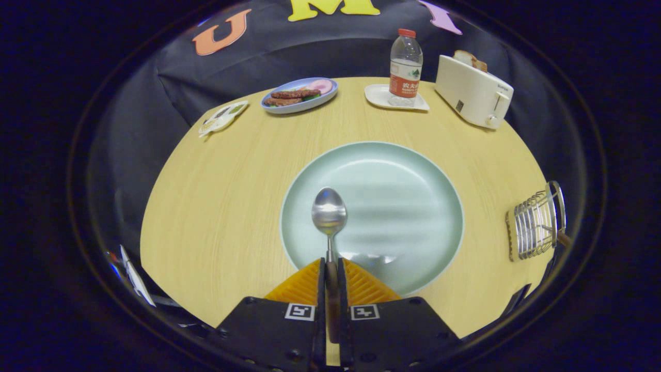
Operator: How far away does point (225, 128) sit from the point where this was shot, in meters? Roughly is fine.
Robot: ~0.38 m
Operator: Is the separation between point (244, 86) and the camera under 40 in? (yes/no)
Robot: yes
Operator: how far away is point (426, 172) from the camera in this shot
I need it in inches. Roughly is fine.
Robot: ~8 in
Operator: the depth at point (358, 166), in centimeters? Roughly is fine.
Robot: ~22 cm
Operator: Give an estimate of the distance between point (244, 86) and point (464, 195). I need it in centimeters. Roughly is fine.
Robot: ~86 cm
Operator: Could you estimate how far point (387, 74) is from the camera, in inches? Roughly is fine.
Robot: ~19 in
